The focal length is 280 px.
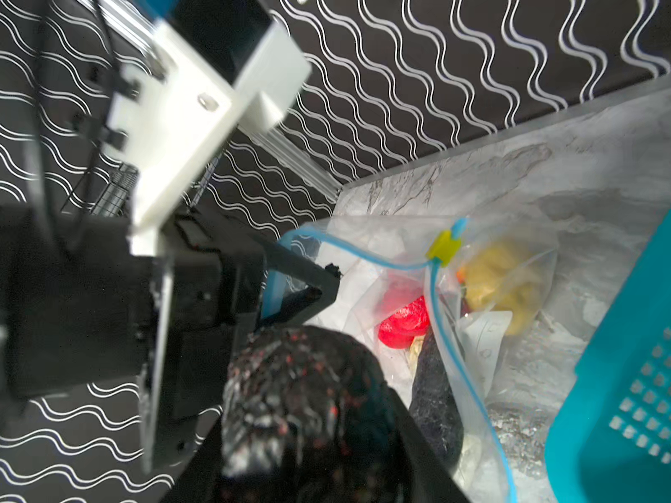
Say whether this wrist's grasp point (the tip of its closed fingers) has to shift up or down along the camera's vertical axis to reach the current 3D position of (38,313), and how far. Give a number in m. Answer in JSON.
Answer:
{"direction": "up", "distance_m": 0.032}

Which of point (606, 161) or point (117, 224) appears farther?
point (606, 161)

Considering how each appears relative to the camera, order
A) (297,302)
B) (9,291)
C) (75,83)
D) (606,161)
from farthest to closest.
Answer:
(75,83) → (606,161) → (297,302) → (9,291)

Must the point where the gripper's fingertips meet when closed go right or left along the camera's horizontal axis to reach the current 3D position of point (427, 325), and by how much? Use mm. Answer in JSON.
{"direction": "right", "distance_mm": 101}

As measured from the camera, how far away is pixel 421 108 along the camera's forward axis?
46.1 centimetres

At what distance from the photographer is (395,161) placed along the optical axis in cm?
58.8

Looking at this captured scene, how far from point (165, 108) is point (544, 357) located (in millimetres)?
332

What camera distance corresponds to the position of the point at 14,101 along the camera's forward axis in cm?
37.7

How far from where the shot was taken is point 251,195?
61.5cm

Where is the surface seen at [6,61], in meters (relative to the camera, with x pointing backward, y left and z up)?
(-0.374, 0.494, 0.268)

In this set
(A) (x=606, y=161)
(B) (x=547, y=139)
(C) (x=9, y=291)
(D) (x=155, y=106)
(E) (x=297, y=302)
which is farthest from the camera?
(B) (x=547, y=139)

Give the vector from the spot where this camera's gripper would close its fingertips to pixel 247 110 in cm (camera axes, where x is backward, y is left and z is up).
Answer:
(-0.5, 2.4, 9.7)

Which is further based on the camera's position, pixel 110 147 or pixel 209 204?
pixel 209 204

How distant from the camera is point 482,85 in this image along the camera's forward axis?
39.7cm

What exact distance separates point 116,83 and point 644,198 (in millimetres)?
389

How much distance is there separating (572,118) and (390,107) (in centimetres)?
24.0

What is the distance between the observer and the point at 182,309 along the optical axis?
0.070m

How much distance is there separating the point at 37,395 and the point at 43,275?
0.113 feet

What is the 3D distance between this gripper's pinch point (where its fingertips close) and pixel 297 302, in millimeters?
65

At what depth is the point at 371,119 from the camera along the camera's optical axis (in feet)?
1.691

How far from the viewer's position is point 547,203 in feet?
1.070

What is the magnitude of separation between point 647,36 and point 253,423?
1.539 feet

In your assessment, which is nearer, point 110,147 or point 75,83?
point 110,147

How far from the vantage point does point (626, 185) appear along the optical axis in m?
0.283

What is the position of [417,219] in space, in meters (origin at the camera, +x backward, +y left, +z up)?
(-0.451, -0.125, 0.048)

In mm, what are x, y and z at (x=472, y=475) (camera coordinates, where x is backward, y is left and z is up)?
(-269, -122, -188)
